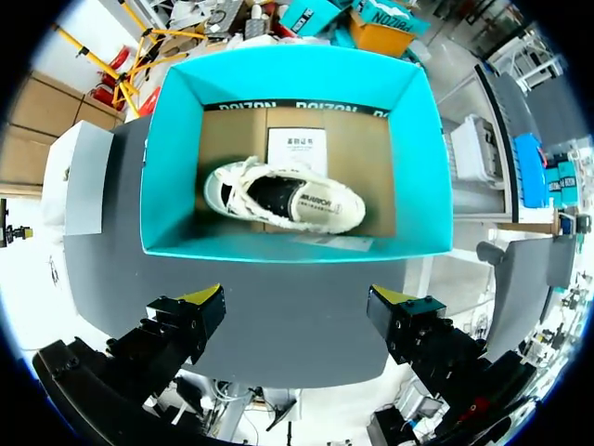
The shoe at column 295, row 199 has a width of 8 cm.
